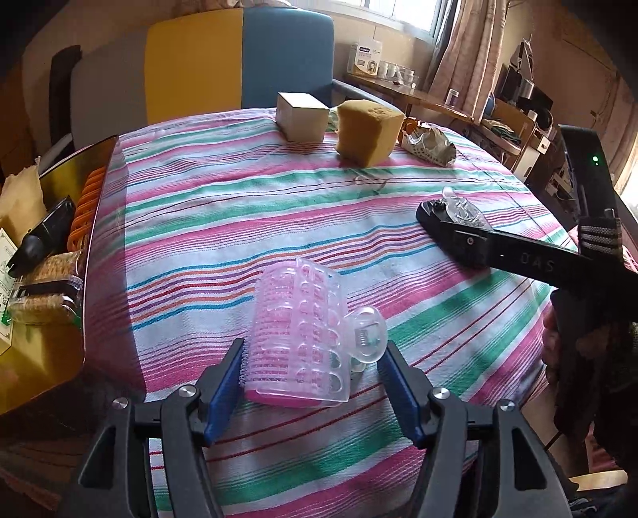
Could you work out the distance between the surface at x=418, y=304 and the surface at x=318, y=205?
Options: 114 mm | 232 mm
-> 114 mm
What depth would a depth sensor at the camera report for the surface at x=420, y=128?
Options: 284 mm | 195 mm
-> 284 mm
Give me the range from the camera to the surface at x=318, y=205.
Options: 112 mm | 62 mm | 359 mm | 200 mm
-> 200 mm
Give me the range from the camera to the surface at x=418, y=304.
Options: 71 mm | 147 mm
-> 147 mm
From where this photo was taken, how far away is the surface at x=128, y=349?
Options: 176 mm | 97 mm
-> 97 mm
What's the spatial distance between the surface at x=420, y=128 and the surface at x=330, y=262?
Options: 182 mm | 283 mm
-> 283 mm
I'd like the distance from the camera to the surface at x=142, y=324.
Options: 72 mm | 45 mm | 115 mm | 183 mm
-> 115 mm
